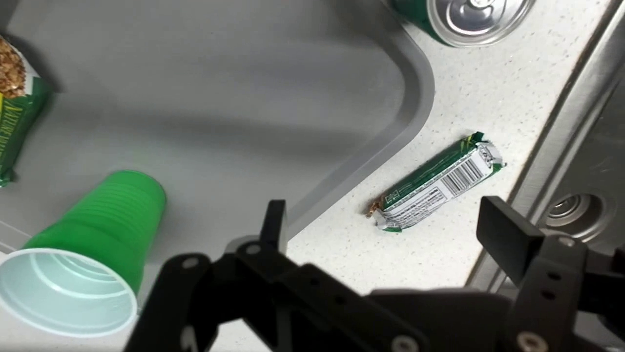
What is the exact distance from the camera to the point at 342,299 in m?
0.084

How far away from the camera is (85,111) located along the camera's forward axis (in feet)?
0.981

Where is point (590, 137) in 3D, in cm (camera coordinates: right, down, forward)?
(25.7, -3.3, 33.4)

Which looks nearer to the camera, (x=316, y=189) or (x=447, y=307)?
(x=447, y=307)

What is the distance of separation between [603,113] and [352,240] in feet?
0.859

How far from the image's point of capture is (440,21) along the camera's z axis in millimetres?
175

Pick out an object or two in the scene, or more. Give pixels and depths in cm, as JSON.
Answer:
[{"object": "loose bar", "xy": [437, 183], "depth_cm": 32.4}]

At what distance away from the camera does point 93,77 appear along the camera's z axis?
0.284 metres

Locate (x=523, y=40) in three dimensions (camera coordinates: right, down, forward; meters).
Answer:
(0.164, -0.104, 0.283)

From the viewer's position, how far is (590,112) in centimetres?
31.8

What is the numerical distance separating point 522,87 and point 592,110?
0.073 metres

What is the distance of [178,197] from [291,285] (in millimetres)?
290

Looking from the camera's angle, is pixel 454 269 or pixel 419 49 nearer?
pixel 419 49

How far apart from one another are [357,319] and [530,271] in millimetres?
49

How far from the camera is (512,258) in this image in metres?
0.135

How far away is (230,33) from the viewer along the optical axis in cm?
27.1

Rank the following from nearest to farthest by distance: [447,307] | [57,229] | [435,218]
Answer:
[447,307] → [57,229] → [435,218]

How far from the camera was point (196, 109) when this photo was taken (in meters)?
0.301
